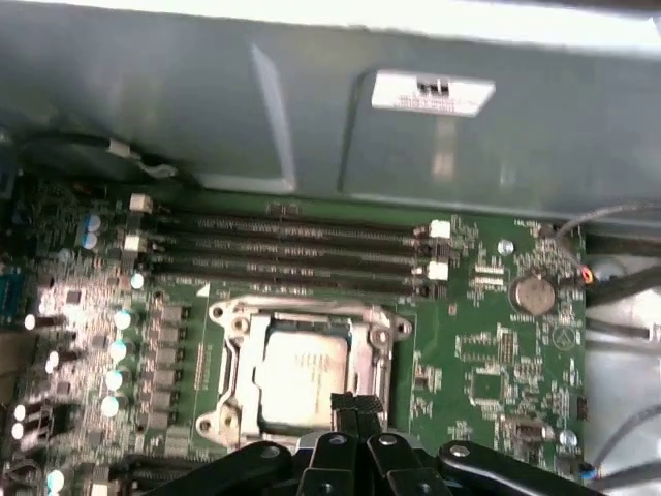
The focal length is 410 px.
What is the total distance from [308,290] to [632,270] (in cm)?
18.6

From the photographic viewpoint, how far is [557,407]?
8.13 inches

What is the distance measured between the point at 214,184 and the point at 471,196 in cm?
13.1

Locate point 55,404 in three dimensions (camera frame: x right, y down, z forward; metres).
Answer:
(-0.133, 0.073, 0.195)

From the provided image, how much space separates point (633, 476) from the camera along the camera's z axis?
0.165 meters

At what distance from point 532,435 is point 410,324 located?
0.250 feet

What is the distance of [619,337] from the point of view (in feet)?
0.743

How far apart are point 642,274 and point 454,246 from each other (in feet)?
0.358

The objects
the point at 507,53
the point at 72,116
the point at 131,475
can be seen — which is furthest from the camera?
the point at 131,475

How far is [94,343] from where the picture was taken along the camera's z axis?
0.671 ft

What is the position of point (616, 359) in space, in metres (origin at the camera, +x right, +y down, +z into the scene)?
(0.159, 0.059, 0.225)

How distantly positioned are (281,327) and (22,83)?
0.457 feet

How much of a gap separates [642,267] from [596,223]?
0.151ft

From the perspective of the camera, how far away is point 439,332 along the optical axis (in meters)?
0.210

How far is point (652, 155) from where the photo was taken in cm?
13.3

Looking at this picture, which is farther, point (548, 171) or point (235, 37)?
point (548, 171)

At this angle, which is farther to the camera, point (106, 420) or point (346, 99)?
point (106, 420)

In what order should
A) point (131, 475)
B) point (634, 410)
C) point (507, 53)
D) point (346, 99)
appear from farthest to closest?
1. point (634, 410)
2. point (131, 475)
3. point (346, 99)
4. point (507, 53)

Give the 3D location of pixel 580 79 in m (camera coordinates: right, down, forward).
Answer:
(0.061, -0.042, 0.098)

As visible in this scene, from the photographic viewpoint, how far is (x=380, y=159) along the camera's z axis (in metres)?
0.158

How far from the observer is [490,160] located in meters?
0.151

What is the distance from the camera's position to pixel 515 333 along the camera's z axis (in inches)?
8.29

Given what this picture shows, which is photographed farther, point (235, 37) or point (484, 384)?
point (484, 384)
